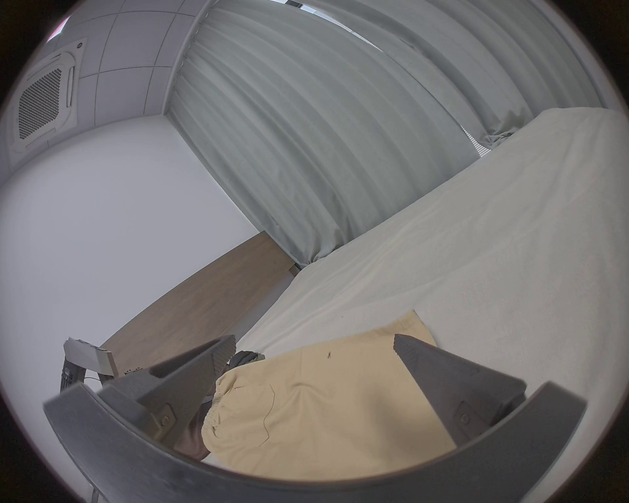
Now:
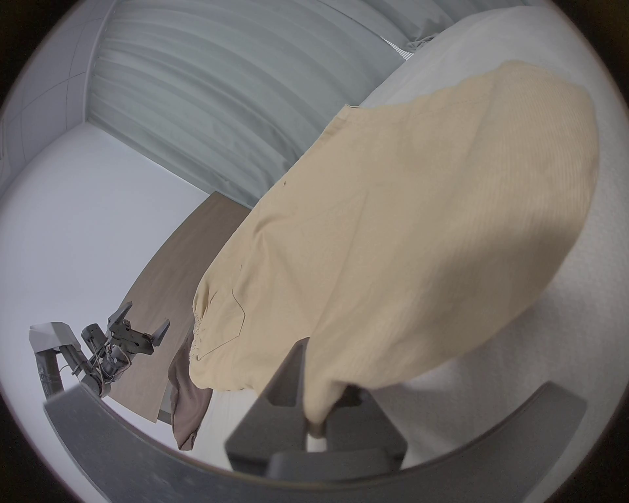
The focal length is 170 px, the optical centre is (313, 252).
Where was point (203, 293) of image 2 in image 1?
[230, 379]
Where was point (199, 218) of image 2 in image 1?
[242, 253]
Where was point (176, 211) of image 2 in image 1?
[223, 239]
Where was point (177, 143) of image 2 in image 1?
[241, 175]
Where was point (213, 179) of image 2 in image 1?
[266, 220]
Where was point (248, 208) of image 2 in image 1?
[290, 258]
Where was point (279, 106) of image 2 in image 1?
[346, 175]
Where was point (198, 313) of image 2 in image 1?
[221, 390]
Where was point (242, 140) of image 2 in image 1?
[302, 195]
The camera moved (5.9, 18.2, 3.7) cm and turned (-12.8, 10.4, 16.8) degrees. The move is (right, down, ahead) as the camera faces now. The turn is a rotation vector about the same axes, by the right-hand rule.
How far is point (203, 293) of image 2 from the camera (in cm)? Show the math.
Same point in image 1: (230, 379)
Lens distortion: too large to triangulate
Depth by eye ≈ 29.8 cm
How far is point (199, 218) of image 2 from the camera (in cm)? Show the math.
Same point in image 1: (242, 253)
Lens distortion: too large to triangulate
Depth by eye ≈ 103.9 cm
